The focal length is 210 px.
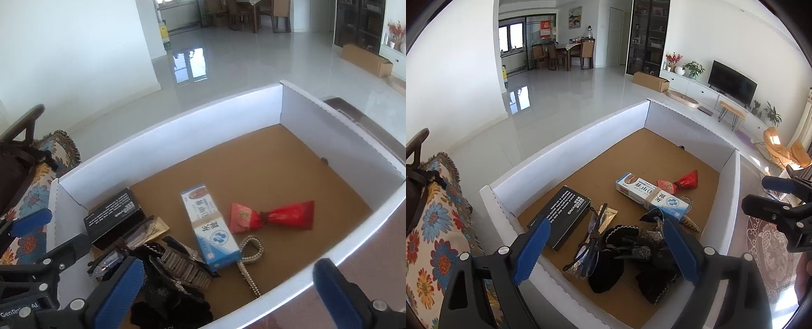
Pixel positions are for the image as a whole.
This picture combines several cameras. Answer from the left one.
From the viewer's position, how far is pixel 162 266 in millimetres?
240

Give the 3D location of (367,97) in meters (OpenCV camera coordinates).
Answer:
(1.513, -0.721, 1.516)

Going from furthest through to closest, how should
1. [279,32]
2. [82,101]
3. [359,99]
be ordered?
1. [279,32]
2. [82,101]
3. [359,99]

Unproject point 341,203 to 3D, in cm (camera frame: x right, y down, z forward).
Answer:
(22.5, 5.7, 28.9)

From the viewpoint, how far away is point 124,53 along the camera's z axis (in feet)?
5.468

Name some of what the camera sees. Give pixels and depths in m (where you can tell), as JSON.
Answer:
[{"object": "red wrapper", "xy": [272, 220], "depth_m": 0.293}, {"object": "blue-white carton", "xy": [210, 232], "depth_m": 0.271}, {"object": "patterned tabletop", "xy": [397, 273], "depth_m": 0.186}, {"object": "beaded chain", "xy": [251, 256]}]

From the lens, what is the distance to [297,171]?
352mm

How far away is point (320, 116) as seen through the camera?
12.99 inches

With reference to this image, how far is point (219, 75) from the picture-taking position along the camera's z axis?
210.1 cm

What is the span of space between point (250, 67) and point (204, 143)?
6.897 ft

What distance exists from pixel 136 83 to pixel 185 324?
2069 mm

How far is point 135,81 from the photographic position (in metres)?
1.894

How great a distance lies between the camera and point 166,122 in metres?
0.356

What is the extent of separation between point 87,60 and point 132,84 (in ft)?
1.724

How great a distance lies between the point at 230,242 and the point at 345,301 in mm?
206

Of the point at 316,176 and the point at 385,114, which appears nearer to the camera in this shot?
the point at 316,176

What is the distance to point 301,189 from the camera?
1.068 feet

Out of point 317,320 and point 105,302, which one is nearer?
point 105,302
